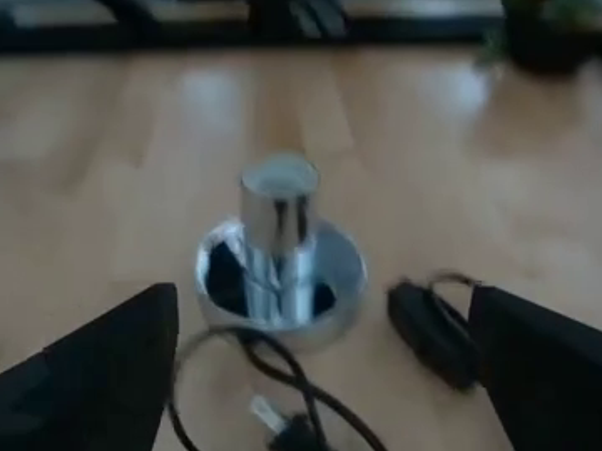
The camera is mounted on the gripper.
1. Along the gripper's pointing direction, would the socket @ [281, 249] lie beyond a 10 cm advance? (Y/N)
Y.
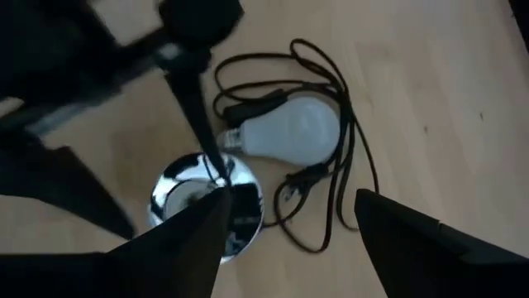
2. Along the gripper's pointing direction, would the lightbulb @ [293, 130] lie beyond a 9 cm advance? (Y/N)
Y.
